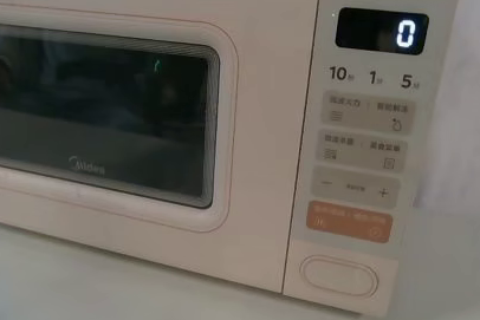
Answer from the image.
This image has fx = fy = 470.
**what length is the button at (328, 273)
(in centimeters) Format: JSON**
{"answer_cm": 5.5}

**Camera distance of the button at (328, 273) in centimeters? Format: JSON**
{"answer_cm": 35.0}

